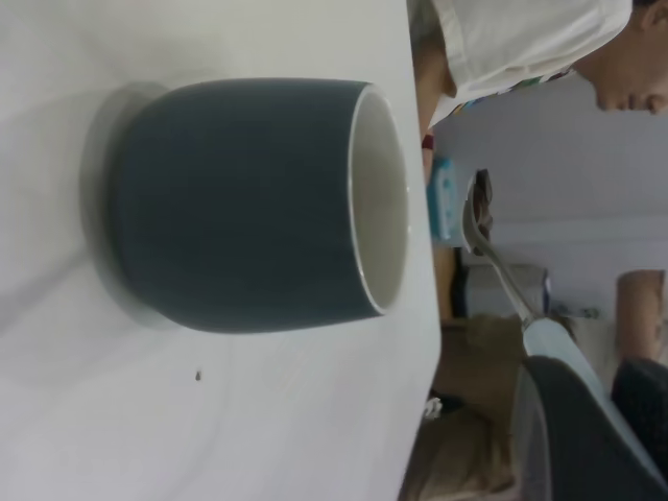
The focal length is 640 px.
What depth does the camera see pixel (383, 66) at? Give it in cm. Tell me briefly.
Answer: 59 cm from the camera.
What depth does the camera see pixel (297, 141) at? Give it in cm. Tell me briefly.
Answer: 19 cm from the camera.
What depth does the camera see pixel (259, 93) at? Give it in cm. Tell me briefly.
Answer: 21 cm from the camera.
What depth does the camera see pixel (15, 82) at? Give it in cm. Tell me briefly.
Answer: 19 cm from the camera.
